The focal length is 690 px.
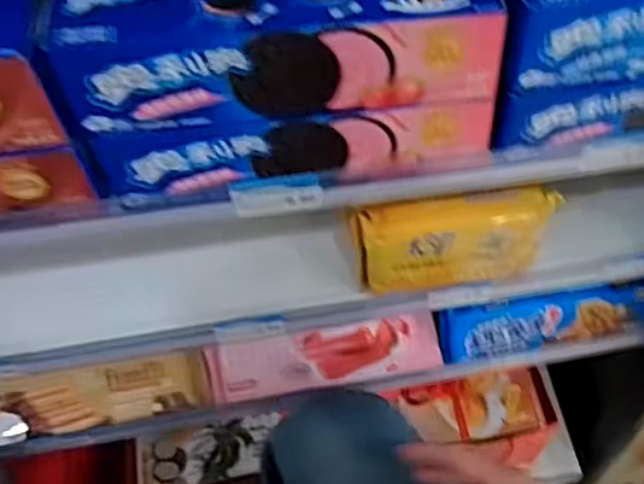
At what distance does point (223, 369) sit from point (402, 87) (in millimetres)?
366

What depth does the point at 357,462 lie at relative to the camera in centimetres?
51.4

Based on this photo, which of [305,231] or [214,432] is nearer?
[305,231]

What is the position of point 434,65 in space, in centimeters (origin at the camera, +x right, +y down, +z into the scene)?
(5.8, -8.8, 34.7)

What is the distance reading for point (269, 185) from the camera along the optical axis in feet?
1.332

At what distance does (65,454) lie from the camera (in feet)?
2.537

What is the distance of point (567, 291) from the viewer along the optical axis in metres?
0.610

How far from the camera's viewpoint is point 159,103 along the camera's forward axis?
0.354 meters

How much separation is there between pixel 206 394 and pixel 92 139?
33.5 cm

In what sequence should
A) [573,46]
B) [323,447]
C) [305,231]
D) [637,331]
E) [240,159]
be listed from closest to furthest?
[573,46] < [240,159] < [323,447] < [305,231] < [637,331]

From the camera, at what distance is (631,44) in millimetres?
350

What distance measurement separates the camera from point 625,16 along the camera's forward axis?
33.7 cm

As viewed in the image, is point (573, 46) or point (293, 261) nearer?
point (573, 46)

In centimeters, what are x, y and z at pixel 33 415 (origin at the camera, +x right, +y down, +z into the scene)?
(-24.4, 15.3, 64.3)

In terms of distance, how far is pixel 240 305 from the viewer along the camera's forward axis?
0.623m

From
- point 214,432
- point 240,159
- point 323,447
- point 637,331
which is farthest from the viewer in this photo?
point 214,432

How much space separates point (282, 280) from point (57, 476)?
1.113ft

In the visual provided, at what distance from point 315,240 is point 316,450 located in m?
0.173

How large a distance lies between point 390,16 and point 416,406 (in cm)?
56.9

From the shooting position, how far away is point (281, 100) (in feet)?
1.174

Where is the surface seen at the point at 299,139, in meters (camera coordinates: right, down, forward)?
(-0.009, -0.054, 0.381)

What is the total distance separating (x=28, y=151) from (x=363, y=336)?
0.350m

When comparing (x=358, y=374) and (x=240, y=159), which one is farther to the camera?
(x=358, y=374)
